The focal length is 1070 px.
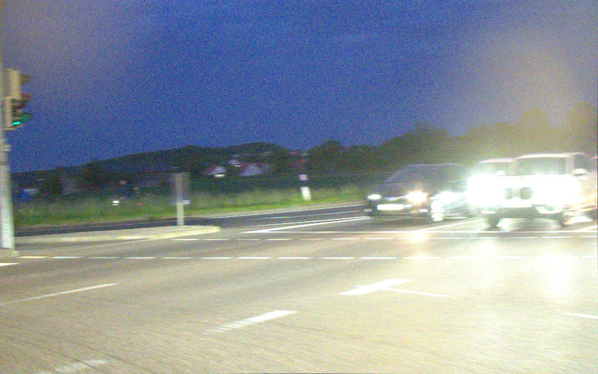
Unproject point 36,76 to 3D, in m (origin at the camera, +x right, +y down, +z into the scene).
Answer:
(-5.05, -2.05, 20.69)

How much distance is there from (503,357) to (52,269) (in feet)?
32.4

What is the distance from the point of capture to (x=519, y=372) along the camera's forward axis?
7.85 m

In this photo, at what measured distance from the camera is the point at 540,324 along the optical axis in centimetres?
996

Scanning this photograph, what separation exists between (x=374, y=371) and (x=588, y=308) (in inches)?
152

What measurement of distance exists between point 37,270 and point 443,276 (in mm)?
6464

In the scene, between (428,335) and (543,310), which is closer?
(428,335)

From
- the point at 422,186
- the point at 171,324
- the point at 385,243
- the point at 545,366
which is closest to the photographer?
the point at 545,366

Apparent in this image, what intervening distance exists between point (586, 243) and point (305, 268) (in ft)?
19.1

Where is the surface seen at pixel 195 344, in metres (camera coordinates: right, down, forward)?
(-0.91, 1.42, 9.50)

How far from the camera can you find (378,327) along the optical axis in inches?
397

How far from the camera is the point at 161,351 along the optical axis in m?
9.15

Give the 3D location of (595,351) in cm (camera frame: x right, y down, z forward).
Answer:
(240, 134, 857)

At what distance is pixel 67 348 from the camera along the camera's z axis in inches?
375

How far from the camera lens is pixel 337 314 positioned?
1103 centimetres

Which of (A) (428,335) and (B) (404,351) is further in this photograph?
(A) (428,335)

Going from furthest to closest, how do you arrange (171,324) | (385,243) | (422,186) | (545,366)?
(422,186) → (385,243) → (171,324) → (545,366)

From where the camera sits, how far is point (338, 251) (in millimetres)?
18557

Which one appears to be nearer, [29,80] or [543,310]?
[543,310]

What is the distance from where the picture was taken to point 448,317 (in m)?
10.7

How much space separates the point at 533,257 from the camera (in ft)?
54.9

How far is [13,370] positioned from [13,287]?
6.21 meters

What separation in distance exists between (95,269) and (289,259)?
3105 mm
